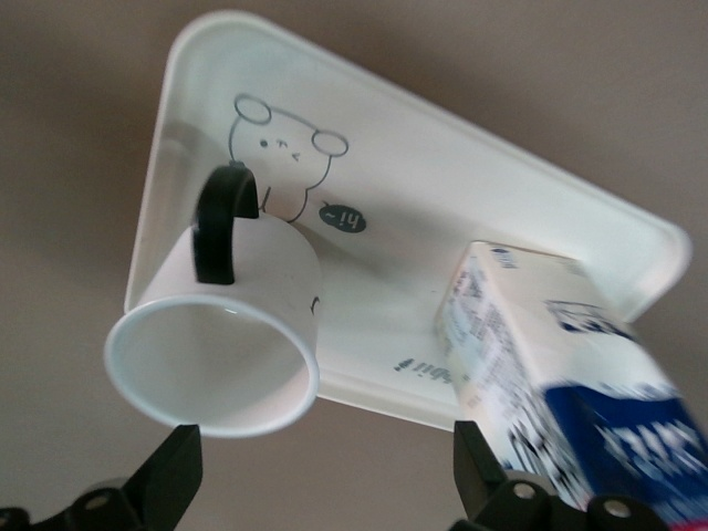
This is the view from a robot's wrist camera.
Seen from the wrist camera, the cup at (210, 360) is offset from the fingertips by 3 in to the left.
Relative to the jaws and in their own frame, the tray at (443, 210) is 2 in to the right, 3 in up and 3 in forward.
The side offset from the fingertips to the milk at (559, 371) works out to 4 in to the right.
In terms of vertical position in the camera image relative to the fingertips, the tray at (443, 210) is further up.
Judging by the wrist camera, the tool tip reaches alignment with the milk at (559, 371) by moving up.
